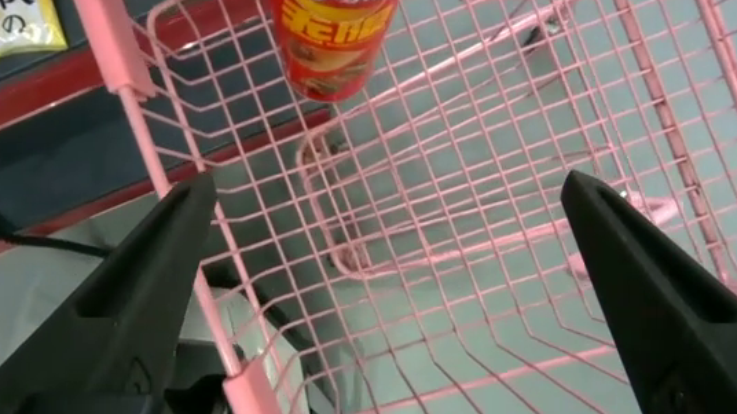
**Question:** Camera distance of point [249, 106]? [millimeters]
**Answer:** 785 mm

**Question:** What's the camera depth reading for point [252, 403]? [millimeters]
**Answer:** 214 mm

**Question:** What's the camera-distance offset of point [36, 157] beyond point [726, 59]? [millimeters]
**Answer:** 444 mm

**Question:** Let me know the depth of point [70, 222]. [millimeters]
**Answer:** 862 mm

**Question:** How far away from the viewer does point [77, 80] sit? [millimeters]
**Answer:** 446 mm

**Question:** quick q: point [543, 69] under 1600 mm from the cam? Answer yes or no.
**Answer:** yes

